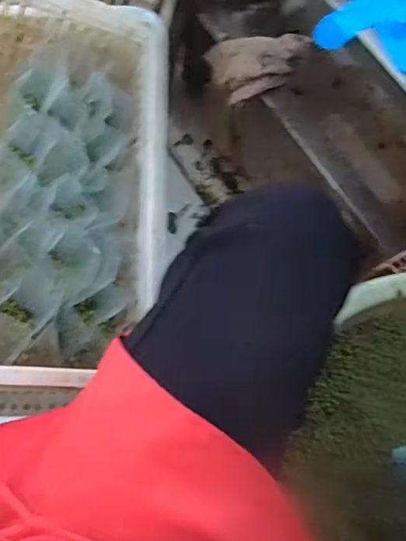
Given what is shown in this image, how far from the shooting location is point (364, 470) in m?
0.54

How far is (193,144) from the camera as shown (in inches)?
38.24

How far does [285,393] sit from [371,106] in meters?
0.69

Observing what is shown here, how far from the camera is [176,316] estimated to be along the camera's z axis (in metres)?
0.42

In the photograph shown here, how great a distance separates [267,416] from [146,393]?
0.11 metres

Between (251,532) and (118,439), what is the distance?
0.11 metres

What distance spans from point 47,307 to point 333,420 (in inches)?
12.63

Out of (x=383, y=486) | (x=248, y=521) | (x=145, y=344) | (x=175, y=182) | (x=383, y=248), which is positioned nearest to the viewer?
(x=248, y=521)

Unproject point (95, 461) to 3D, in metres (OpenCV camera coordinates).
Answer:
(-0.079, 0.141, 0.381)

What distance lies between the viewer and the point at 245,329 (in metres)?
0.44

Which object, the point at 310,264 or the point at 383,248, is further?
the point at 383,248

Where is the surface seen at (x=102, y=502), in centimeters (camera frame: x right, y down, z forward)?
(-7.2, 16.7, 37.0)

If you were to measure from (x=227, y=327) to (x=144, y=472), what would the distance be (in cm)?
13.1

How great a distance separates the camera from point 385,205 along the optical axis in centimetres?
98.6

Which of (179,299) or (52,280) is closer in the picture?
(179,299)

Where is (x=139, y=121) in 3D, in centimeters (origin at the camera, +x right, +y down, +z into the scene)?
(-7.7, -17.8, 63.5)

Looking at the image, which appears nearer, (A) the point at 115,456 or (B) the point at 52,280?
(A) the point at 115,456

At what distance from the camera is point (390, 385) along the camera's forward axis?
0.57 metres

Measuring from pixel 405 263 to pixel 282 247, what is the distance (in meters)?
0.21

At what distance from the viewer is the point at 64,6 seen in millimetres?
619

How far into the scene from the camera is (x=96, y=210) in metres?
0.61

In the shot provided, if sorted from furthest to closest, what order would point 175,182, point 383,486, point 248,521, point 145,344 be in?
point 175,182 → point 383,486 → point 145,344 → point 248,521

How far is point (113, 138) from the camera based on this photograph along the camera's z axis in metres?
0.63
